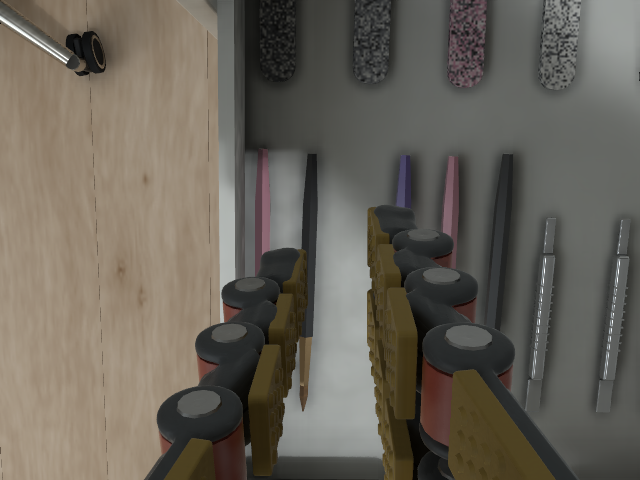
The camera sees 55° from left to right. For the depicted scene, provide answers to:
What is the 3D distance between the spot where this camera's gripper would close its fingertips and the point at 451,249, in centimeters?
3.8

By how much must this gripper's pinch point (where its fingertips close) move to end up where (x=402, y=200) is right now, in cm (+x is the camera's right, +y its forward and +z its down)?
(4.4, 18.8, -4.1)

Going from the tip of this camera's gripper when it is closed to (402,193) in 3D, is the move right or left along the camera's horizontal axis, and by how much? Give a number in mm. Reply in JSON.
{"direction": "right", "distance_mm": 43}

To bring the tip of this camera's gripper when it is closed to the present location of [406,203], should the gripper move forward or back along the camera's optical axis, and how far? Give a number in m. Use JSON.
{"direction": "forward", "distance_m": 0.188}

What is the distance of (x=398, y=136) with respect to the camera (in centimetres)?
35.8

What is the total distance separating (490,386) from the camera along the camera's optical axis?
90 mm

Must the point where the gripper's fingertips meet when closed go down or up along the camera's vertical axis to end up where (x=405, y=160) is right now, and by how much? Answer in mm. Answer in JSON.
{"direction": "up", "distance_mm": 63}

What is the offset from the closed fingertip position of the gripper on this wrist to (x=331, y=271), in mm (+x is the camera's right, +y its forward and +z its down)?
(3, 204, 2)

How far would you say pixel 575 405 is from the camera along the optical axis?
39.0cm

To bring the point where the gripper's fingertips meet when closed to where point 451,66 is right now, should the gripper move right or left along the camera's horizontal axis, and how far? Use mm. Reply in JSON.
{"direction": "right", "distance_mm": 70}

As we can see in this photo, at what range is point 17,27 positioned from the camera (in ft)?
2.824

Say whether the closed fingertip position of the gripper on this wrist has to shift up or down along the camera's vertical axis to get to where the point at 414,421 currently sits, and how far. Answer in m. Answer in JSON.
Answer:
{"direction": "down", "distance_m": 0.019}

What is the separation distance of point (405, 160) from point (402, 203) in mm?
25

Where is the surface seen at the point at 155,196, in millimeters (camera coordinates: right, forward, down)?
(-278, 1035, -74)

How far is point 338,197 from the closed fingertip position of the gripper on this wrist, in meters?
0.201

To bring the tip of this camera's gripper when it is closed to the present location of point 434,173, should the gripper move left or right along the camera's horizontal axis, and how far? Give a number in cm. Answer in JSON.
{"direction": "right", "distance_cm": 6.3}

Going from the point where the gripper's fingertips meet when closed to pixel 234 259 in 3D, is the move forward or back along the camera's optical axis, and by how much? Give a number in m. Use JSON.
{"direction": "forward", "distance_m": 0.151}

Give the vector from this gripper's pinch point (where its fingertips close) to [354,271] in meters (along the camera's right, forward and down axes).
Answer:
(0.016, 0.204, 0.002)
